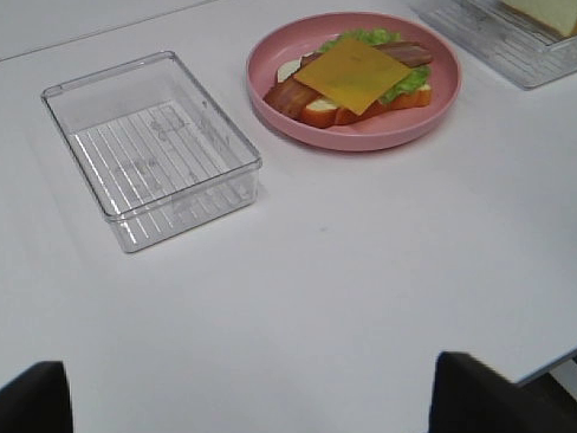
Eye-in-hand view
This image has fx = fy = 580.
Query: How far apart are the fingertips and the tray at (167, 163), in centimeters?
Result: 43.7 centimeters.
